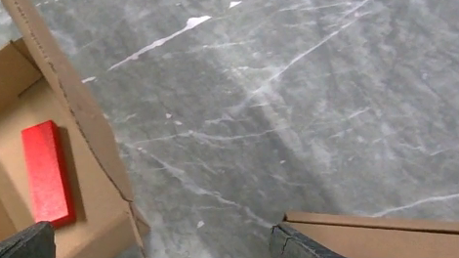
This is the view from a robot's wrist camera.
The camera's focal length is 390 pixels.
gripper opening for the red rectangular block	0.030 m
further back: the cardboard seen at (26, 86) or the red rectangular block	the cardboard
